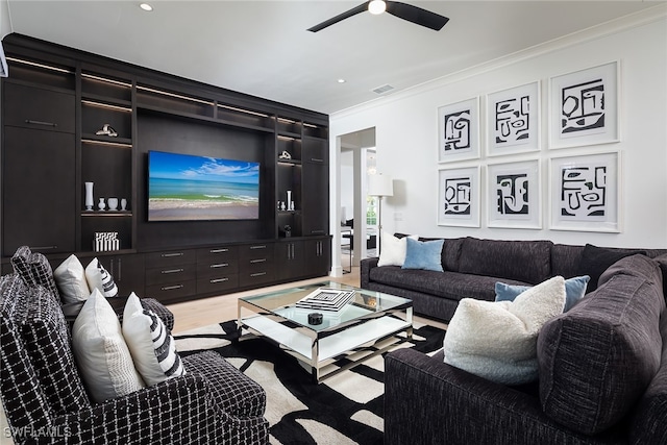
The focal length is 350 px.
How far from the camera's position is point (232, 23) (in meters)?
3.16

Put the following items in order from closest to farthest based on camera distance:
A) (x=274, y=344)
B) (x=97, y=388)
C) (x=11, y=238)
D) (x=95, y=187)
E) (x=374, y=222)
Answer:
1. (x=97, y=388)
2. (x=274, y=344)
3. (x=11, y=238)
4. (x=95, y=187)
5. (x=374, y=222)

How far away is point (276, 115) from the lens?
553cm

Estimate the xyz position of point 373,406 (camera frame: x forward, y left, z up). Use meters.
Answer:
(2.07, -0.24, -1.08)

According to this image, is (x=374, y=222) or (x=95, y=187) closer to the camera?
(x=95, y=187)

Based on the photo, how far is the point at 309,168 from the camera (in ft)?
19.7

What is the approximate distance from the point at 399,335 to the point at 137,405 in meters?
2.43

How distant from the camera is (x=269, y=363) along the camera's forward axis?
263 centimetres

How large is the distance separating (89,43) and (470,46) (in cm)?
389

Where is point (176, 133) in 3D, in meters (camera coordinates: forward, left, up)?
(4.79, 2.14, 1.21)

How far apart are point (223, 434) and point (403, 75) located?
4.32m

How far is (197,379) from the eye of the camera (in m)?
1.17

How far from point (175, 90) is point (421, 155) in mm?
3339

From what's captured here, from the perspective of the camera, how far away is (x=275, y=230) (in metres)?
5.49

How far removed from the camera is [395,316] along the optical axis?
3.33 m

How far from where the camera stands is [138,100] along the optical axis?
14.5 feet

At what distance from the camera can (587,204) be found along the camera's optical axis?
3436 millimetres

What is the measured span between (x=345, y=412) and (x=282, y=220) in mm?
4232

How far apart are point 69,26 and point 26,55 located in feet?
2.09

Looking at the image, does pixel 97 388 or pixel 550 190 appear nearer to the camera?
pixel 97 388

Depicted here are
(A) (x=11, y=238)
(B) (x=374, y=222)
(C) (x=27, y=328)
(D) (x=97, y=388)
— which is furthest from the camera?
(B) (x=374, y=222)

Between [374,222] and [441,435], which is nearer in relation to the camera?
[441,435]

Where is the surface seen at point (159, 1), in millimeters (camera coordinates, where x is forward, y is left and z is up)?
(2828, 1397, 1778)
